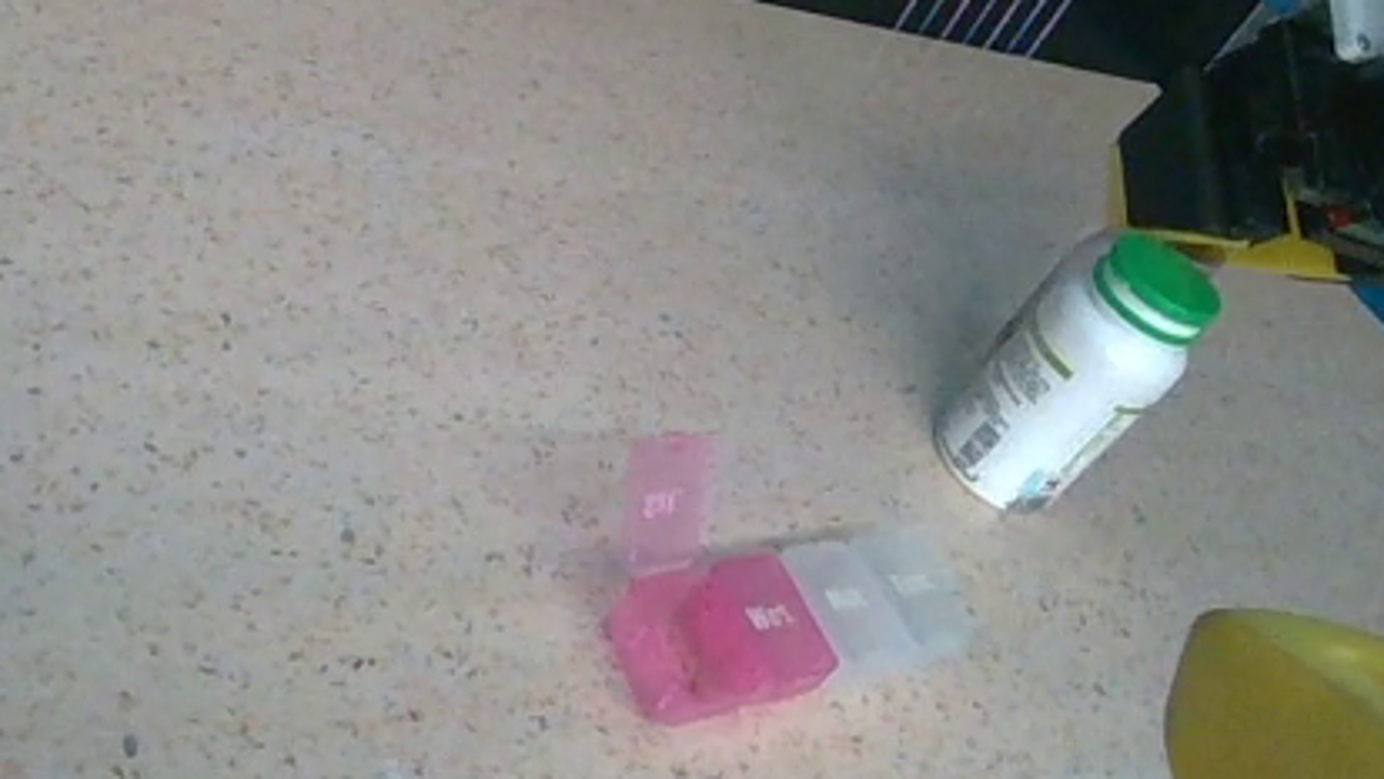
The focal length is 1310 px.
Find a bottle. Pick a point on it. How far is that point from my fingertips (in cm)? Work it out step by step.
Where the fingertips would meet: at (522, 677), depth ≈ 9.3 cm
Bottle: at (1064, 369), depth ≈ 44.7 cm
Ahead = object depth − fingertip depth = 44.7 − 9.3 = 35.4 cm
Right of the fingertips ≈ 19.2 cm
Down from the fingertips ≈ 2.5 cm
Total distance = √(ahead² + right² + down²) = √(35.4² + 19.2² + 2.5²) = 40.3 cm
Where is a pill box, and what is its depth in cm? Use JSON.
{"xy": [773, 620], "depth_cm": 37.1}
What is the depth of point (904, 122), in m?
0.694
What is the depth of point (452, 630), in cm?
35.7
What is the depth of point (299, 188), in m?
0.470
